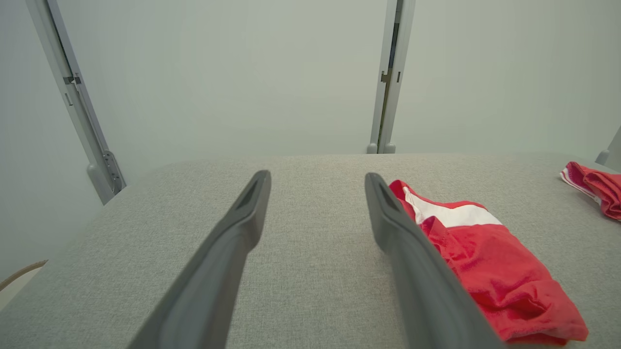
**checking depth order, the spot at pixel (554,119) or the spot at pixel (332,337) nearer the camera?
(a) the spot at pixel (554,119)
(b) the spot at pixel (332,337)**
(b)

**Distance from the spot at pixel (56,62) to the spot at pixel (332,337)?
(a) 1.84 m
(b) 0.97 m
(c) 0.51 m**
(b)

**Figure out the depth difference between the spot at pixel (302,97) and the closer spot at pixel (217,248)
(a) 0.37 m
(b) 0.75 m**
(b)

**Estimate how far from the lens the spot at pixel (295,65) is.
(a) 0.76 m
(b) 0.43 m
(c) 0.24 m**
(a)

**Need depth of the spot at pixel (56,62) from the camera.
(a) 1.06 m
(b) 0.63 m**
(b)

